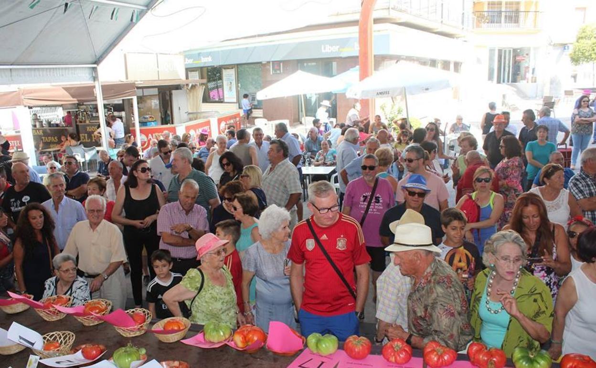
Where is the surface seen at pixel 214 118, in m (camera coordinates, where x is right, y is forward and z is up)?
(-2.70, 15.65, 2.10)

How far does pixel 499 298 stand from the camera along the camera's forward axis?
8.82 feet

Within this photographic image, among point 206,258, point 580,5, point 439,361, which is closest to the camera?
point 439,361

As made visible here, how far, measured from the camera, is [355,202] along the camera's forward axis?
5.00 meters

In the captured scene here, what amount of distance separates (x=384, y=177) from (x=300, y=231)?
249 cm

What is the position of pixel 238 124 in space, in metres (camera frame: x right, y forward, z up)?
(-2.16, 17.66, 2.15)

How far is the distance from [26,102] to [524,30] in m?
35.3

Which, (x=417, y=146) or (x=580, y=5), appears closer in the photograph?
(x=417, y=146)

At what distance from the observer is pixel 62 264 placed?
391cm

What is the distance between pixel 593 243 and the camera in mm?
2768

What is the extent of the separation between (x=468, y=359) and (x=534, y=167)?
5.64 meters

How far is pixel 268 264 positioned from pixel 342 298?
0.64m

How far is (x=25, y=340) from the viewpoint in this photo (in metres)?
2.66

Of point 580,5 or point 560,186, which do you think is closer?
point 560,186

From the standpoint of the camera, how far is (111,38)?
276 inches

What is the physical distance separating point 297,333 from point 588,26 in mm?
44693

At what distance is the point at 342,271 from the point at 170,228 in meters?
2.01

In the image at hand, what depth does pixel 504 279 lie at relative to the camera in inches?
108

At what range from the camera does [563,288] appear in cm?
281

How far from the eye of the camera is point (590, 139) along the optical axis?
1097 cm

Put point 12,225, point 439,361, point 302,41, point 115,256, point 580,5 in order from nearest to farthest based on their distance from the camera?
1. point 439,361
2. point 115,256
3. point 12,225
4. point 302,41
5. point 580,5

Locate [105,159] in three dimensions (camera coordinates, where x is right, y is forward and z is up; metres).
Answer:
(-3.12, 7.87, 0.39)
